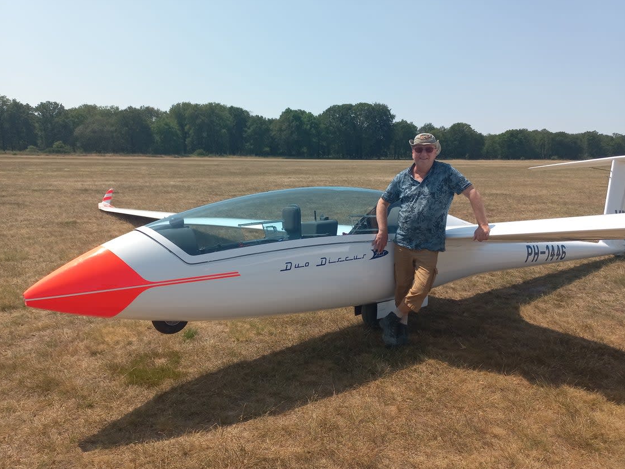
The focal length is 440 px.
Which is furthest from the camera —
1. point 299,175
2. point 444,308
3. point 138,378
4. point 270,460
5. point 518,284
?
point 299,175

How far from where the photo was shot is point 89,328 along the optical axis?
547 cm

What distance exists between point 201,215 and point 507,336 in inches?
152

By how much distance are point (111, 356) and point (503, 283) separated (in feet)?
20.0

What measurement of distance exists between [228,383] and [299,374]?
70 centimetres

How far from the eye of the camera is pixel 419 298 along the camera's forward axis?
463 cm

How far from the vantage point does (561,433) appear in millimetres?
3413

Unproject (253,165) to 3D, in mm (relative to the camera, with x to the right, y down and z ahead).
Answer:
(-7257, -8553, 54185)

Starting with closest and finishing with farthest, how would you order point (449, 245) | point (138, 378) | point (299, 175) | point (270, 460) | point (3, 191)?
point (270, 460)
point (138, 378)
point (449, 245)
point (3, 191)
point (299, 175)

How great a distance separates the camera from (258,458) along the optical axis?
3141mm

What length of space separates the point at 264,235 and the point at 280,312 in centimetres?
80

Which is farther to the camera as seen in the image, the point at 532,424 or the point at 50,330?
the point at 50,330

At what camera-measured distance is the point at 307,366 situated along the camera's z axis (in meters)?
4.58

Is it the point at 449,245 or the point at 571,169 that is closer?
the point at 449,245

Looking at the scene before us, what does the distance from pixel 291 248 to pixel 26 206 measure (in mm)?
14196

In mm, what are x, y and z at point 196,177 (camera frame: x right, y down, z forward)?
(-8241, -4075, 31179)

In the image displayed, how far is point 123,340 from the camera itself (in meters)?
5.16

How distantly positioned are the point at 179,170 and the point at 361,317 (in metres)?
35.8

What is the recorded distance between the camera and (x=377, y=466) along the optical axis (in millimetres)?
3061

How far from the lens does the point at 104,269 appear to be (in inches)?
147

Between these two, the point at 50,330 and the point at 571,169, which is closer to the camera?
the point at 50,330

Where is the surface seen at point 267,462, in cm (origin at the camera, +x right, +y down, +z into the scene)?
(-32, 161, 311)

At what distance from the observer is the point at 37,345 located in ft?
16.4
